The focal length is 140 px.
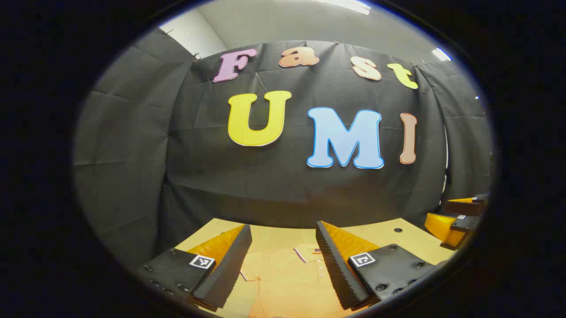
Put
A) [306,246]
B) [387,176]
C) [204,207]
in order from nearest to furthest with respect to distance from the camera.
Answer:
[306,246] → [387,176] → [204,207]

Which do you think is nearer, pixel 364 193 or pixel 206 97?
pixel 364 193

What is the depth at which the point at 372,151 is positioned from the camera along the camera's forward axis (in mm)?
637

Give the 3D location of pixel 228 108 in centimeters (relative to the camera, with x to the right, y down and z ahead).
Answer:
(-33.8, -37.5, 77.0)

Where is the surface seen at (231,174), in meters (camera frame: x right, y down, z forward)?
(-0.277, 0.072, 0.713)

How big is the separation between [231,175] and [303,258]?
570 mm

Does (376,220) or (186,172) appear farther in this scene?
(186,172)

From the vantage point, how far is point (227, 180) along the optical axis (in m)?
0.711

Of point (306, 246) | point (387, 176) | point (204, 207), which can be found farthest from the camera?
point (204, 207)

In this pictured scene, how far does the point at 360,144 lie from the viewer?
2.124ft

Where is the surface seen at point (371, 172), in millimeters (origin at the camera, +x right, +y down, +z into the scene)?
(470, 64, 647)

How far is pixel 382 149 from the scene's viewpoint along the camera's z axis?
2.091ft

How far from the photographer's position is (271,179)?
2.278 ft

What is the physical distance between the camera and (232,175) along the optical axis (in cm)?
71.1

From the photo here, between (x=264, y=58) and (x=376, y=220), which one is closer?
(x=376, y=220)

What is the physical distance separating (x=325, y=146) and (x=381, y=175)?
0.375 meters

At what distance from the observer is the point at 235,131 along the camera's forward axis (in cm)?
73.2

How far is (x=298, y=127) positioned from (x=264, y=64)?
0.636m

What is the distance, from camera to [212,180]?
720mm

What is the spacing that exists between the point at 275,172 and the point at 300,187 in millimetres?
146

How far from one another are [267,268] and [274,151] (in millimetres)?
591

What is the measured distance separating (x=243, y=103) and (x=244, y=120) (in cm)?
13.5

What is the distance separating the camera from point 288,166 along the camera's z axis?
69.3 cm
